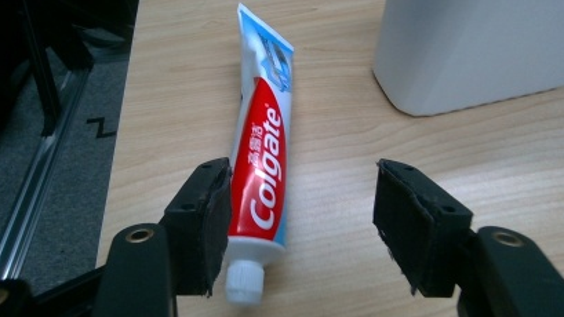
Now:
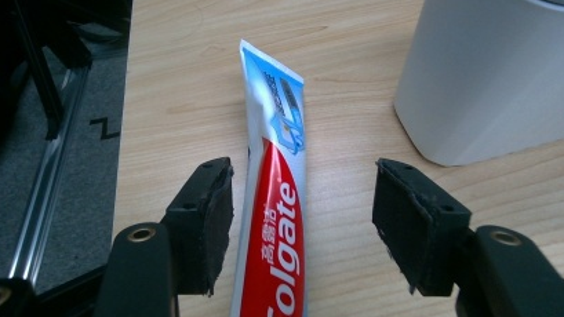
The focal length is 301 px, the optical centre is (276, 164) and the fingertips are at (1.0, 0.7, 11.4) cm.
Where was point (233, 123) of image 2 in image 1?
[228, 80]
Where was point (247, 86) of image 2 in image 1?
[242, 39]
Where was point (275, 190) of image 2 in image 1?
[262, 112]
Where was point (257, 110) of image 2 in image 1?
[250, 57]
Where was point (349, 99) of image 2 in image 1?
[333, 64]
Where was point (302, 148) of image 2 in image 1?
[289, 90]
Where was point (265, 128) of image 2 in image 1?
[256, 68]
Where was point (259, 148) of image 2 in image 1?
[251, 87]
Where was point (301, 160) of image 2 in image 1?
[287, 98]
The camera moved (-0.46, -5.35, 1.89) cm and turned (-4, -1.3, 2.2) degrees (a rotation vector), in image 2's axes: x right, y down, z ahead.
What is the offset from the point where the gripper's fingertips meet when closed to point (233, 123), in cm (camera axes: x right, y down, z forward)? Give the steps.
Same point in image 1: (228, 80)
Lens distortion: small
Corrected for the turn = (228, 80) rotated by (4, 1.3, -2.2) degrees = (230, 59)
Disparity in y = 59 − 123 = -64 px
Pixels from centre = 59 − 164 = -105 px
Depth = (focal length × move down − pixels from centre × move ahead) ÷ disparity = (301 × (-5.35) − (-105) × 1.89) ÷ (-64) = (-1610.35 − (-198.45)) ÷ (-64) = -1411.9 ÷ (-64) = 22.1 cm
Right of the camera = (x − centre x) × depth ÷ focal length = (233 − 276) × 22.1 ÷ 301 = -3.2 cm
Down from the camera = (y − centre y) × depth ÷ focal length = (123 − 164) × 22.1 ÷ 301 = -3.0 cm
From the fingertips = (right, down, depth) − fingertips = (-3.2, -3.0, 22.1) − (1.0, 0.7, 11.4) = (-4.2, -3.7, 10.7) cm
Between the fingers? no
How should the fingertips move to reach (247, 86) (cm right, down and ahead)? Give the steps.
Same point in image 1: (242, 39)
Lens distortion: small
Corrected for the turn = (242, 39) rotated by (4, 1.3, -2.2) degrees = (243, 15)
Disparity in y = 15 − 86 = -71 px
Pixels from centre = 15 − 164 = -149 px
Depth = (focal length × move down − pixels from centre × move ahead) ÷ disparity = (301 × (-5.35) − (-149) × 1.89) ÷ (-71) = (-1610.35 − (-281.61)) ÷ (-71) = -1328.74 ÷ (-71) = 18.7 cm
Right of the camera = (x − centre x) × depth ÷ focal length = (247 − 276) × 18.7 ÷ 301 = -1.8 cm
Down from the camera = (y − centre y) × depth ÷ focal length = (86 − 164) × 18.7 ÷ 301 = -4.8 cm
From the fingertips = (right, down, depth) − fingertips = (-1.8, -4.8, 18.7) − (1.0, 0.7, 11.4) = (-2.8, -5.5, 7.3) cm
Between the fingers? no
